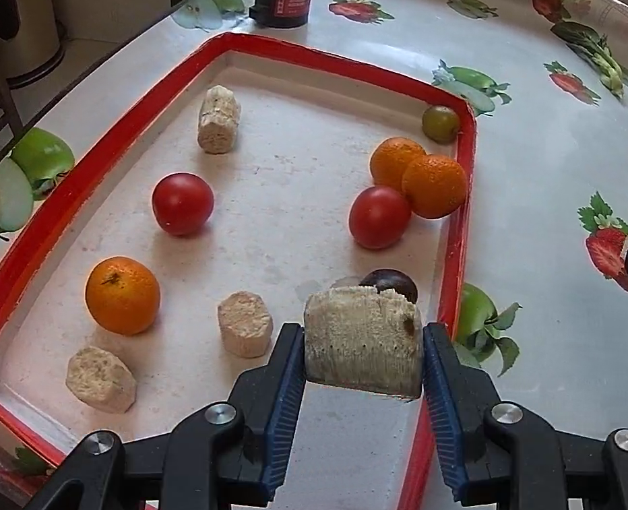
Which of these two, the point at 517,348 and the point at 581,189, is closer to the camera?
the point at 517,348

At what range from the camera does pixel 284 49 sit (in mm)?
289

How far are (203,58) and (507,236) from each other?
250mm

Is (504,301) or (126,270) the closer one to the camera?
(126,270)

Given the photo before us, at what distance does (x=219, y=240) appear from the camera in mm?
216

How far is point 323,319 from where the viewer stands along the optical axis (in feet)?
0.362

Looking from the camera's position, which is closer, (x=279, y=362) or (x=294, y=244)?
(x=279, y=362)

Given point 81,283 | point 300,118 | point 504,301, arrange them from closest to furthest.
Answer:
1. point 81,283
2. point 504,301
3. point 300,118

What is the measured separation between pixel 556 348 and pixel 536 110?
0.247m

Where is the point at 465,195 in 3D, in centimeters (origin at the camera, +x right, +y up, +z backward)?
(8.3, 3.3, -21.5)

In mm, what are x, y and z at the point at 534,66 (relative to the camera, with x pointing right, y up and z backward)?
(253, 220, -399)

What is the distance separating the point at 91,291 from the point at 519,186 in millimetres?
276

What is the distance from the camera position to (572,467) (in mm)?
63

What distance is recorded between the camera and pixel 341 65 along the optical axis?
0.287 m

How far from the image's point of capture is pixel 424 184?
20.9cm

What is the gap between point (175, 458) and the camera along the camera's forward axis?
70 mm

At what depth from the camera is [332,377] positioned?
106 mm

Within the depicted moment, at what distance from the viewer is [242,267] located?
8.24 inches

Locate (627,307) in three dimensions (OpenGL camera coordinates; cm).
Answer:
(21.0, -4.0, -22.1)

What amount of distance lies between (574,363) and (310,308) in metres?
0.174

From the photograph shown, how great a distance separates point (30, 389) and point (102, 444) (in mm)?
126

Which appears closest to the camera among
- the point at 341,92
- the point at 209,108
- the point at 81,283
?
the point at 81,283

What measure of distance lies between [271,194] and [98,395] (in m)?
0.146
